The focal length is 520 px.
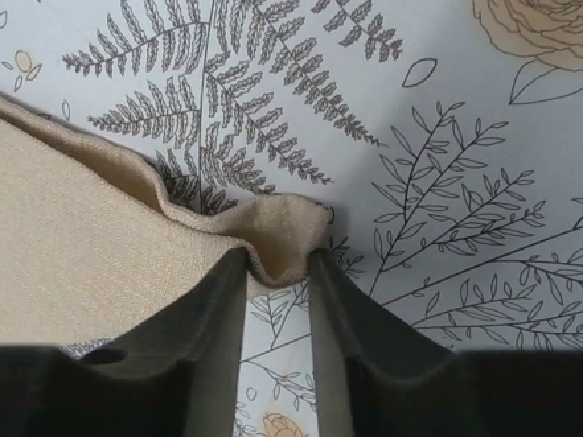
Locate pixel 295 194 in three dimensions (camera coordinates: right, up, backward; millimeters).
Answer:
(1, 7, -146)

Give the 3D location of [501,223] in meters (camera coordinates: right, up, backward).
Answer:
(0.050, -0.001, -0.125)

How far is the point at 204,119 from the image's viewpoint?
14.7 cm

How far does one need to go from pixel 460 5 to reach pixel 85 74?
112 millimetres

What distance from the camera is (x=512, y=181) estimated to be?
0.120m

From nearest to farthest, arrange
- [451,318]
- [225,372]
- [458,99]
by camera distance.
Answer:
1. [225,372]
2. [458,99]
3. [451,318]

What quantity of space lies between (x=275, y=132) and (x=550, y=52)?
0.068 metres

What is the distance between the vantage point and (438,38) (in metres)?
0.112

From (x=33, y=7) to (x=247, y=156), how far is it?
83 mm

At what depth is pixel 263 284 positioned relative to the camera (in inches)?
6.22

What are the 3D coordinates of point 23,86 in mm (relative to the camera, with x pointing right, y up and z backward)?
(-91, 45, -172)

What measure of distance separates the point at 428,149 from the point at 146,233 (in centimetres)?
9.5

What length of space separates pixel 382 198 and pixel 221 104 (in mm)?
51

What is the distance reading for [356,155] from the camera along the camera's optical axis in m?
0.133

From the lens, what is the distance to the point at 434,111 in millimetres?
120

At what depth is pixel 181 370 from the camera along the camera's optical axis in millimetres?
66

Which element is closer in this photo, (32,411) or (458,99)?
(32,411)

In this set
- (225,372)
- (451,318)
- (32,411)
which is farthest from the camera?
(451,318)

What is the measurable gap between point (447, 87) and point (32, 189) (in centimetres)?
15.2

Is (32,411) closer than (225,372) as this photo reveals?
Yes

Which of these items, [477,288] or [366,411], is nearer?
[366,411]

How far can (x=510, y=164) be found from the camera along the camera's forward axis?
0.118 meters

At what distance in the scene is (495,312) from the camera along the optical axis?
0.137 meters
